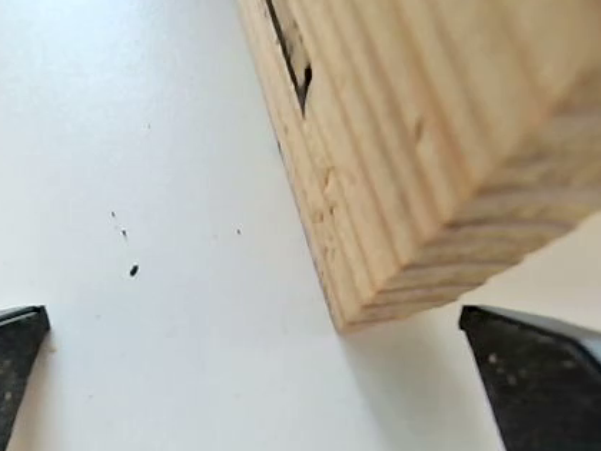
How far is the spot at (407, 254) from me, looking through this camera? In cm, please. 6.9 cm
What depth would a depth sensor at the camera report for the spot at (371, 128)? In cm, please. 7.3 cm
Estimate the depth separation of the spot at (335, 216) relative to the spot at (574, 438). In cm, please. 2.9 cm
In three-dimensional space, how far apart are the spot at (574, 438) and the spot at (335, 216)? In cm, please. 5.6 cm
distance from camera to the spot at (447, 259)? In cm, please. 7.2 cm
